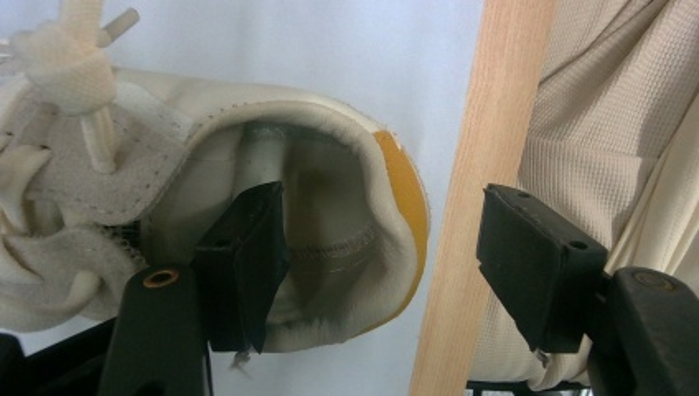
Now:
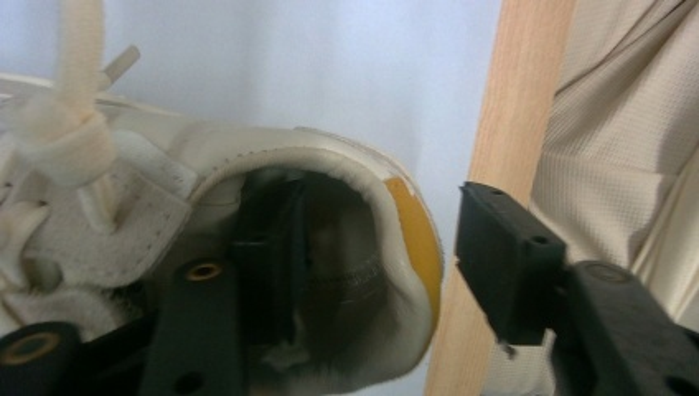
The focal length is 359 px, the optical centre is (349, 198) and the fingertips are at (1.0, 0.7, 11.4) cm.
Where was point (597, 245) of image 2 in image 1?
[583, 227]
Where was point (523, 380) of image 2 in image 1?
[515, 362]
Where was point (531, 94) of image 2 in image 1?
[518, 75]
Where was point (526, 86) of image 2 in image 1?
[513, 67]
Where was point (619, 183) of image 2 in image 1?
[603, 167]
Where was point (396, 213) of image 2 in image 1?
[383, 161]
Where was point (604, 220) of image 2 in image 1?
[589, 203]
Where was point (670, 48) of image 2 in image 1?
[650, 35]
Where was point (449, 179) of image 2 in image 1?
[440, 156]
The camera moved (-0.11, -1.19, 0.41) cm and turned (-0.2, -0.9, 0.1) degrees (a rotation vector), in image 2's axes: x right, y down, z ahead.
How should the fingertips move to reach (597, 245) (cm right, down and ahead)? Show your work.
Same point in image 1: (583, 227)
Lens distortion: small
With the camera's turn undone = (583, 227) rotated by (0.2, 0.9, -0.1) degrees = (591, 226)
Disparity in y = 226 − 245 = -19 px
Pixels from centre = 226 − 198 = 28 px
Depth = (focal length × move down − pixels from centre × move ahead) ÷ disparity = (359 × (-1.19) − 28 × 0.41) ÷ (-19) = (-427.21 − 11.48) ÷ (-19) = -438.69 ÷ (-19) = 23.1 cm
Right of the camera = (x − centre x) × depth ÷ focal length = (597 − 349) × 23.1 ÷ 359 = 16.0 cm
Down from the camera = (y − centre y) × depth ÷ focal length = (245 − 198) × 23.1 ÷ 359 = 3.0 cm
Offset = (right, down, depth) − fingertips = (16.0, 3.0, 23.1) − (1.0, 0.7, 11.4) = (15.0, 2.3, 11.7) cm
Between the fingers? no
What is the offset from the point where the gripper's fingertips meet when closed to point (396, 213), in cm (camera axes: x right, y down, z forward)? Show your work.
Same point in image 1: (383, 161)
Lens distortion: small
With the camera's turn undone = (383, 161) rotated by (0.2, 0.9, -0.1) degrees = (389, 160)
Disparity in y = 160 − 213 = -53 px
Pixels from centre = 160 − 198 = -38 px
Depth = (focal length × move down − pixels from centre × move ahead) ÷ disparity = (359 × (-1.19) − (-38) × 0.41) ÷ (-53) = (-427.21 − (-15.58)) ÷ (-53) = -411.63 ÷ (-53) = 7.8 cm
Right of the camera = (x − centre x) × depth ÷ focal length = (396 − 349) × 7.8 ÷ 359 = 1.0 cm
Down from the camera = (y − centre y) × depth ÷ focal length = (213 − 198) × 7.8 ÷ 359 = 0.3 cm
Offset = (right, down, depth) − fingertips = (1.0, 0.3, 7.8) − (1.0, 0.7, 11.4) = (0.0, -0.4, -3.6) cm
Between the fingers? maybe
